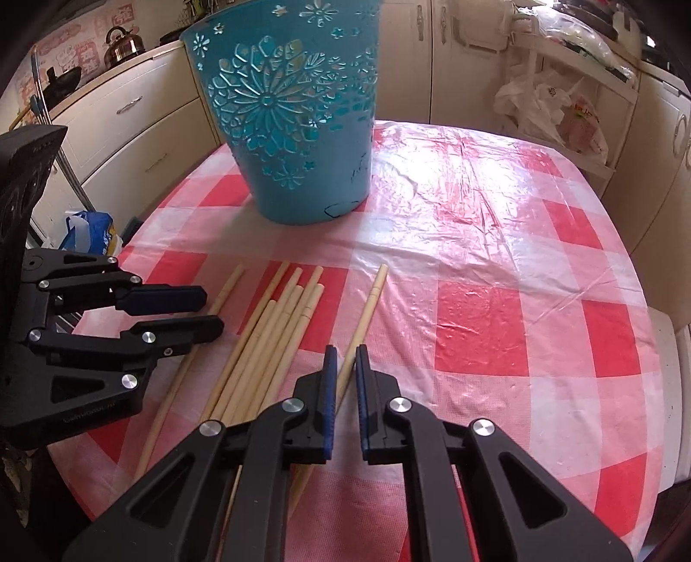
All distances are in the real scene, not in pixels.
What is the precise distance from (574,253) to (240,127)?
10.15 inches

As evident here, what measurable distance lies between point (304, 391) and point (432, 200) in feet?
0.584

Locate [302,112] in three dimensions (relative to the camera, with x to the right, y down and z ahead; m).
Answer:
(-0.024, -0.097, 0.120)

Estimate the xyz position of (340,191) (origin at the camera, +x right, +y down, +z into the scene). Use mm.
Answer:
(-5, -70, 180)

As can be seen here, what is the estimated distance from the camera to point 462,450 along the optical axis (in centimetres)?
6.1

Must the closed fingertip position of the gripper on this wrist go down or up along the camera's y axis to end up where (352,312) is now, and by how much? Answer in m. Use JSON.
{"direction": "up", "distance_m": 0.024}

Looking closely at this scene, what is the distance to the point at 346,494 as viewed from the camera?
93mm

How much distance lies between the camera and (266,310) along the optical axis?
153 mm

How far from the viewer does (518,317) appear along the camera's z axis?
0.443 ft

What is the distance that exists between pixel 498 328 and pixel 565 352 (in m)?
0.050

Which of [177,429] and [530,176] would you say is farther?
[530,176]

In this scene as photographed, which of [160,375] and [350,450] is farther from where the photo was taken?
[160,375]

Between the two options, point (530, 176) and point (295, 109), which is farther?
point (530, 176)

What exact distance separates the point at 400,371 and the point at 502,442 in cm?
7.3

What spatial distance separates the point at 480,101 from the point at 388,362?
95.1 centimetres

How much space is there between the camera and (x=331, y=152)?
0.150 metres

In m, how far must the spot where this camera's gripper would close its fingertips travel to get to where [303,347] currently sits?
0.027

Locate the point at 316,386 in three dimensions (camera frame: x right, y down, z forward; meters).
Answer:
(-0.011, 0.036, 0.093)

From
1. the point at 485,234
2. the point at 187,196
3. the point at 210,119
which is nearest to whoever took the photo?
the point at 485,234

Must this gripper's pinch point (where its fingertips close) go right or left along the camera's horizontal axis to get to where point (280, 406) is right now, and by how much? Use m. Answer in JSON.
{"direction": "left", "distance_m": 0.022}

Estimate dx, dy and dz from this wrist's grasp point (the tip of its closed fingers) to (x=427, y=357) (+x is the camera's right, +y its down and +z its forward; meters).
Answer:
(0.040, -0.002, 0.000)

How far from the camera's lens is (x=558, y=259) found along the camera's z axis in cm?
15.4

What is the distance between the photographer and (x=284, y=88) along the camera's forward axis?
0.105 metres

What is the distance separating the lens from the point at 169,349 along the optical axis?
0.107m

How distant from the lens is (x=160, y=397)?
0.123m

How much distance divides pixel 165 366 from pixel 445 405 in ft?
0.541

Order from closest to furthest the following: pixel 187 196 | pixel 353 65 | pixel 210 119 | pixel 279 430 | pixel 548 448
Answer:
pixel 279 430 → pixel 548 448 → pixel 353 65 → pixel 187 196 → pixel 210 119
